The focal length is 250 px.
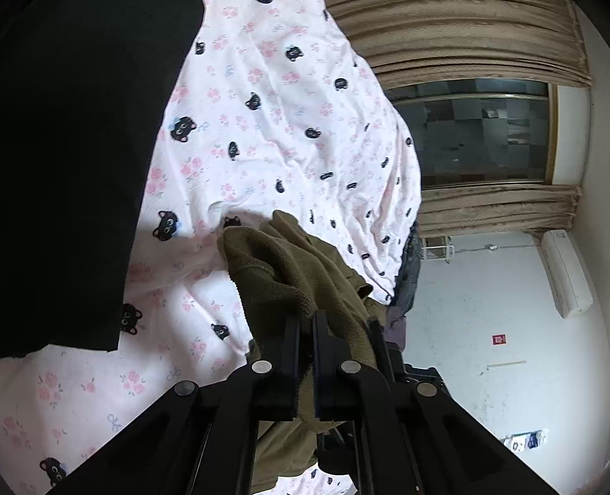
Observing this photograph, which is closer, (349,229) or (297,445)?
(297,445)

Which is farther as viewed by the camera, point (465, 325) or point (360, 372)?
point (465, 325)

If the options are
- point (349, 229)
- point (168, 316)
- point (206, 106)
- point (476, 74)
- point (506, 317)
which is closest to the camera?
point (168, 316)

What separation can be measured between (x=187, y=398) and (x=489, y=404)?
200.2 cm

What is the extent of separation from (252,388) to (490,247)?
267.6cm

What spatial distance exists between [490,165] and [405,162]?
66.75 inches

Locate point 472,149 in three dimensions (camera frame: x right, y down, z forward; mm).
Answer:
(1394, -825, 1595)

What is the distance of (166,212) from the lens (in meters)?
0.197

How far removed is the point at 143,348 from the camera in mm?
164

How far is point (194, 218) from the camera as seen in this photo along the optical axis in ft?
0.749

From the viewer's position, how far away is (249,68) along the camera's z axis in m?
0.302

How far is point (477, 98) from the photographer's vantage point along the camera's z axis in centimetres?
127.5

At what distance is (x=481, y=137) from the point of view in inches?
58.69

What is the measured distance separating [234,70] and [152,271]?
11.81 inches

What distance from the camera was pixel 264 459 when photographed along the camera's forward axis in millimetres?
271

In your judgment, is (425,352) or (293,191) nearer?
(293,191)

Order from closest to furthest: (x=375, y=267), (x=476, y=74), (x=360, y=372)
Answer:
(x=360, y=372)
(x=375, y=267)
(x=476, y=74)

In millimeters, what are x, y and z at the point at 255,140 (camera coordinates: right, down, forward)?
(-73, -157, 336)

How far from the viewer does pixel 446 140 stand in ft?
5.402

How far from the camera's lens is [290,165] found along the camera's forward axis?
0.434 metres

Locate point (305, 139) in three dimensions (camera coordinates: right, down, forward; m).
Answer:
(0.001, -0.204, 0.436)

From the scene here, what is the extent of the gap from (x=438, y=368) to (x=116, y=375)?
6.475ft

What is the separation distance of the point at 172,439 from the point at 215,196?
9.85 inches
